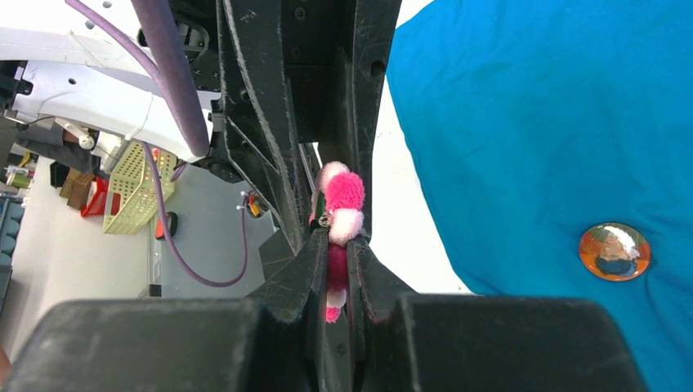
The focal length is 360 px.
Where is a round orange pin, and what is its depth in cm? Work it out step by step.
Position in the image: (614, 251)
Endpoints: (614, 223), (614, 281)
Apparent span = 281 - 223 = 58 px
True span ~ 4.4 cm
Distance from the camera = focal length * true span / apparent span = 360 * 4.4 / 58 = 27.3 cm
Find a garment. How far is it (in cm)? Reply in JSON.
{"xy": [542, 86], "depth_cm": 33.6}
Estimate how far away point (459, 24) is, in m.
0.419
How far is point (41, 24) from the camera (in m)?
0.272
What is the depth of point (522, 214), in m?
0.319
